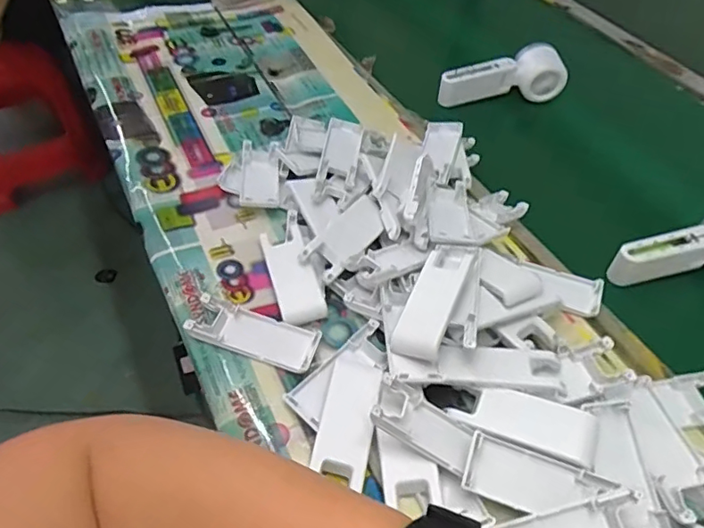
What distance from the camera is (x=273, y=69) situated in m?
0.733

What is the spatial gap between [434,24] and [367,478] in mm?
875

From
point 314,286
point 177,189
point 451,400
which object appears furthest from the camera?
point 177,189

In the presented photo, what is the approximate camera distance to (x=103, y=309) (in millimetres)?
1426

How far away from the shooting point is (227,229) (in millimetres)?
524

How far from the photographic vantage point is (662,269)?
542mm

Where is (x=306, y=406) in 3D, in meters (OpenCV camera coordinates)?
(-0.034, 0.106, 0.402)

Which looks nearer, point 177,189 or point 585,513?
point 585,513

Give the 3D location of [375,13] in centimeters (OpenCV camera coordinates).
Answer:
(3.9, -43.5, 94.5)

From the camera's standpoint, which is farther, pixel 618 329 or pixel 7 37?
pixel 7 37

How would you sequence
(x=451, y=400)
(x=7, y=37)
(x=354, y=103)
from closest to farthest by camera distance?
(x=451, y=400) → (x=354, y=103) → (x=7, y=37)

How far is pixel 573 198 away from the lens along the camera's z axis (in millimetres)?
800

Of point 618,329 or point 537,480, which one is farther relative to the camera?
point 618,329

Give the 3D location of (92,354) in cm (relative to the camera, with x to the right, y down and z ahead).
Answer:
(-71.1, 24.8, 145.3)

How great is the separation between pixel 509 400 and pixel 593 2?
1.043 metres

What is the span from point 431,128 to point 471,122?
17.4 centimetres

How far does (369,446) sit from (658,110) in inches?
24.84

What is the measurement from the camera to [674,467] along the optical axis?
0.388m

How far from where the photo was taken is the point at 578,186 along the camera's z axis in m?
0.795

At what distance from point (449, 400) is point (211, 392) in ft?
0.602

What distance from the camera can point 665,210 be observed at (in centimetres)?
76.5

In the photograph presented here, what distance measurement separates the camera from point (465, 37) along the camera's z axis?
99.5 cm

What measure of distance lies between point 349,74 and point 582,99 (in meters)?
0.322
